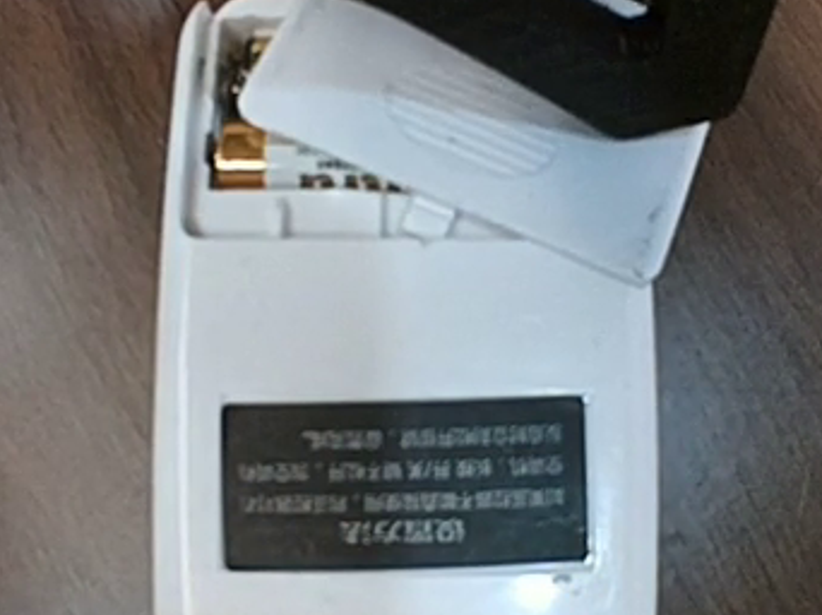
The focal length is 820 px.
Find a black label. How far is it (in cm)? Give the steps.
Pixel: (380, 484)
Endpoints: (225, 489), (586, 479)
Apparent size = √((586 − 225)² + (489 − 479)²) = 361 px
True size ≈ 3.7 cm
Depth = focal length × true size / apparent size = 820 × 3.7 / 361 = 8.4 cm
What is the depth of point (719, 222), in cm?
10.1
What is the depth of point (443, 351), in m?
0.083
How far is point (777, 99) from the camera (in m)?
0.103
